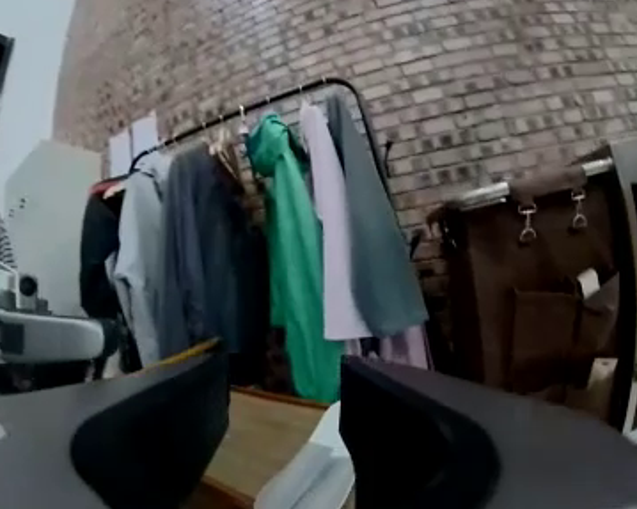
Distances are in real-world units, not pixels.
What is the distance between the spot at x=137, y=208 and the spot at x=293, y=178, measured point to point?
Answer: 44.4 cm
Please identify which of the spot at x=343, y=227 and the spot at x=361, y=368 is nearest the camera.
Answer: the spot at x=361, y=368
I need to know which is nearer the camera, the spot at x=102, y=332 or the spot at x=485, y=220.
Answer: the spot at x=102, y=332
